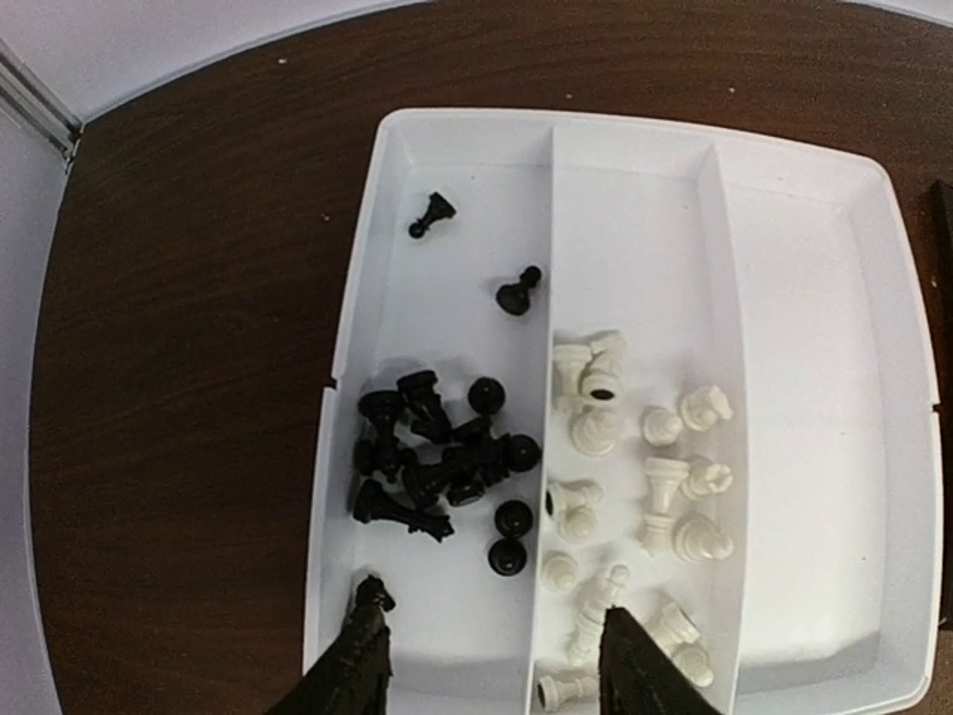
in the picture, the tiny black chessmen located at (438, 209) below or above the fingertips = above
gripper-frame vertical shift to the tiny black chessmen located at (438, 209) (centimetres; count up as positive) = 6.2
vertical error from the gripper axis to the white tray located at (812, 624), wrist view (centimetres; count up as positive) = -9.6
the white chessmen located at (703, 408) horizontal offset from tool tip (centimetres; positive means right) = 8.6
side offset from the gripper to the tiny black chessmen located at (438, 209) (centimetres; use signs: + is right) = -2.8
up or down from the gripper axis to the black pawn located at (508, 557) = down
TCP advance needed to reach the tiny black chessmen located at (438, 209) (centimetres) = 18.0
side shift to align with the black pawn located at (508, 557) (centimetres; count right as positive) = 0.5
